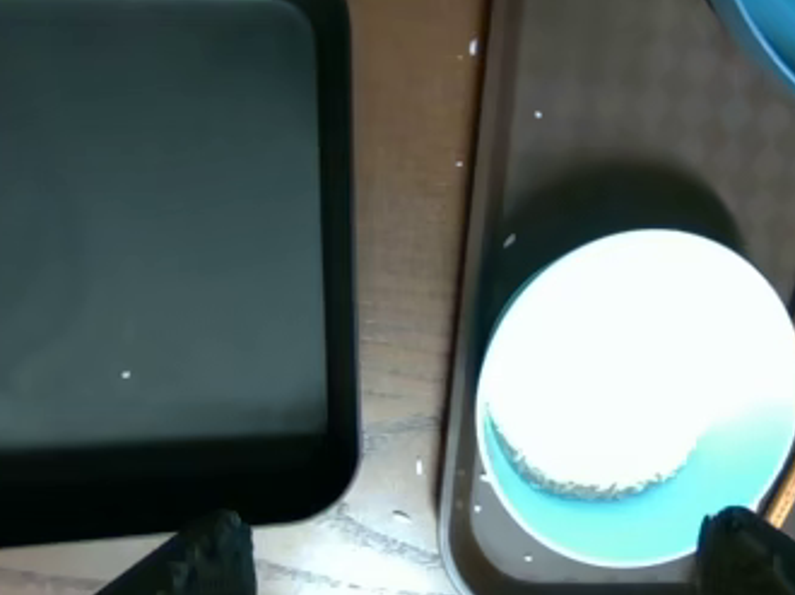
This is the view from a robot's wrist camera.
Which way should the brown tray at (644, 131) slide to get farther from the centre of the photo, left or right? right
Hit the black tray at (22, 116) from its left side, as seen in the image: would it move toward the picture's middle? yes
